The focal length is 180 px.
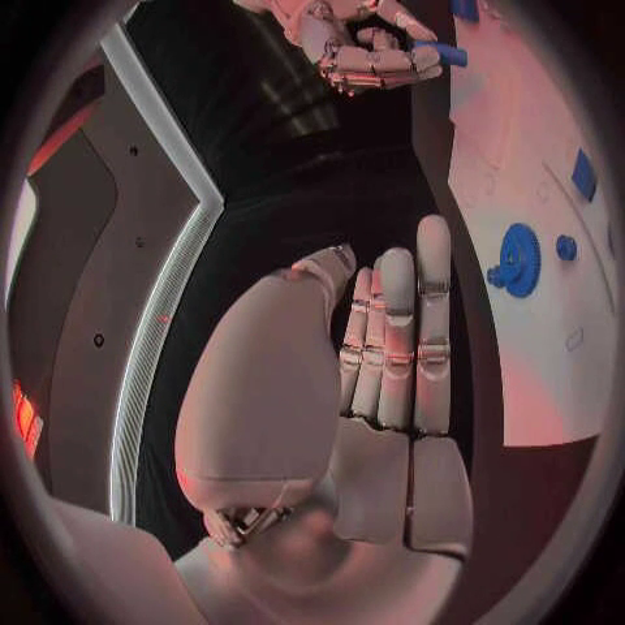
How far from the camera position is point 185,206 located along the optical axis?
141.6cm

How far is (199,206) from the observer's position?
150.4cm

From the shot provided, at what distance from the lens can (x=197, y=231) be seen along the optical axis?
1.498 m

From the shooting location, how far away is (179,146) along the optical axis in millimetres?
1203

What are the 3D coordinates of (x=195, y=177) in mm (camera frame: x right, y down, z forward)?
(-1260, -1143, 1415)

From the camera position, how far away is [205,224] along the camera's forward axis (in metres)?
1.555

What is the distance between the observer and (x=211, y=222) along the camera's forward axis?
5.264ft

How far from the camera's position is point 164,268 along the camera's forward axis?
128.9 cm

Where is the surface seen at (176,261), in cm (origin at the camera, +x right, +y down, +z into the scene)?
(-133.1, -39.5, 136.6)

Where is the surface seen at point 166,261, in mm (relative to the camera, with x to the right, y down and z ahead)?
(-1442, -398, 1326)

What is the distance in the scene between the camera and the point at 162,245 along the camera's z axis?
1287 millimetres

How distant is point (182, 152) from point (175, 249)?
865mm

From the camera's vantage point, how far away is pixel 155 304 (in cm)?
122.8
